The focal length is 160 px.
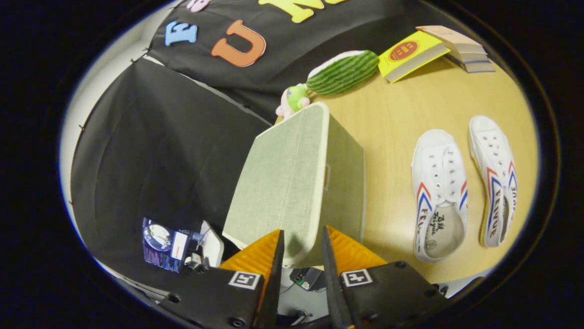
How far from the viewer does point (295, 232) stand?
16.0 cm

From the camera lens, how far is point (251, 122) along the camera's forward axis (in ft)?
3.612

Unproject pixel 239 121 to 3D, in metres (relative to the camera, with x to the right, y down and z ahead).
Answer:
(-0.369, -0.342, 1.054)

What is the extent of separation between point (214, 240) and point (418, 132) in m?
1.036

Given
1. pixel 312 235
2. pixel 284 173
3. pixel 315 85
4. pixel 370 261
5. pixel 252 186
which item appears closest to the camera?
pixel 370 261

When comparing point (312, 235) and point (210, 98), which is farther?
point (210, 98)

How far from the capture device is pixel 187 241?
2.534 ft

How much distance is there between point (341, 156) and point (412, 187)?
151 millimetres

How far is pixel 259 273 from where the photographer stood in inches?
2.88

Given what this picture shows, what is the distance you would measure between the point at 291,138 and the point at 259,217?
15.2cm

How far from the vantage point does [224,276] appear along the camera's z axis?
59 millimetres

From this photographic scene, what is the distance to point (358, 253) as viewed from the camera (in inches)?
3.48

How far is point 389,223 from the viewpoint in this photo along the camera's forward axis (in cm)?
22.6

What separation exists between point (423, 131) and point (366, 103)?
0.748ft

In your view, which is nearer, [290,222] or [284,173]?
[290,222]

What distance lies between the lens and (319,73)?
1.505ft

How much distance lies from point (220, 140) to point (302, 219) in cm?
101.0

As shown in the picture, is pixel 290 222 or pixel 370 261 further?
pixel 290 222

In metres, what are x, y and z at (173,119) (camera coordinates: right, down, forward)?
(-0.769, -0.327, 0.782)

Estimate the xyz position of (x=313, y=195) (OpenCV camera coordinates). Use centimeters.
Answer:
(2.3, 3.9, 17.2)

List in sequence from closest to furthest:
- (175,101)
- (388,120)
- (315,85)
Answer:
1. (388,120)
2. (315,85)
3. (175,101)

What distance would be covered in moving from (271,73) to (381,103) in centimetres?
61.7

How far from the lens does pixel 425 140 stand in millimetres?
219
